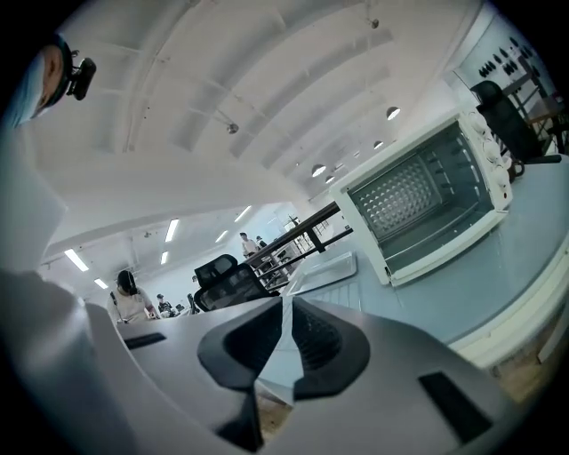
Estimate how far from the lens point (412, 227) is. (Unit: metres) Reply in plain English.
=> The range from the camera to point (412, 227) is 0.383 metres.
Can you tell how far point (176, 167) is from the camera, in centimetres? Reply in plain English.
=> The camera is separated from point (176, 167) by 191.5 centimetres.
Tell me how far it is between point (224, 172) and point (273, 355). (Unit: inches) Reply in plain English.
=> A straight line from point (224, 172) to point (273, 355) would be 138.3 inches long.
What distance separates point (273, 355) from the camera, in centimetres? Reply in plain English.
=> In this image, the depth of point (273, 355) is roughly 27.4 centimetres.
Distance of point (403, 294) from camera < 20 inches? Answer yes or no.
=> yes
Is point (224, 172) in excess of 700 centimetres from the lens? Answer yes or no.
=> no
